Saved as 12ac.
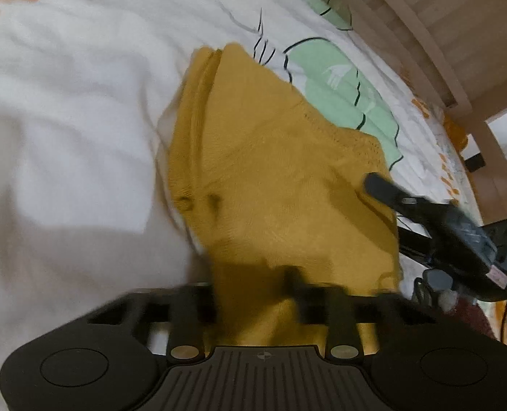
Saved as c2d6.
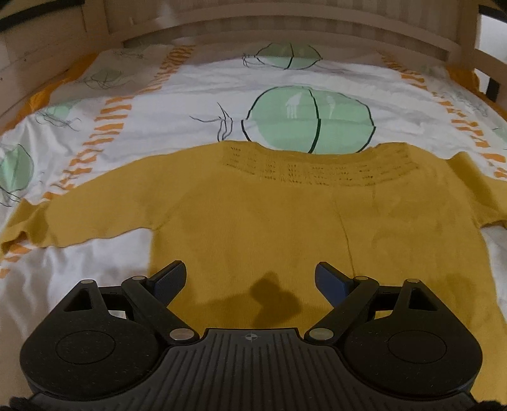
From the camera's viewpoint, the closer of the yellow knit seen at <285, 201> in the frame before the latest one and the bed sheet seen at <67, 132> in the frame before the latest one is the bed sheet.
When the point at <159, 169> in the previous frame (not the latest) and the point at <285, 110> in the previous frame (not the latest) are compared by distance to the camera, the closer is the point at <159, 169> in the previous frame (not the latest).
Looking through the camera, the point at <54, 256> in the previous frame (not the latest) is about 10 centimetres away.
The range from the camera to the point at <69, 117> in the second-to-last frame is 12 centimetres.
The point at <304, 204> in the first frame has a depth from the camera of 17 centimetres.
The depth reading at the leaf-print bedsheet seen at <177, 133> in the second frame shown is 40 centimetres.
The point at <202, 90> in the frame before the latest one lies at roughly 17 centimetres from the camera.
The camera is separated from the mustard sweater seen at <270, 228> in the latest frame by 24 centimetres.
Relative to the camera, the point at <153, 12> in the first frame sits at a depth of 19 centimetres.
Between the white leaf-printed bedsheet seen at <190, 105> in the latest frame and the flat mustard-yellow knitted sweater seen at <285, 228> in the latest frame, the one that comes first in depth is the flat mustard-yellow knitted sweater.
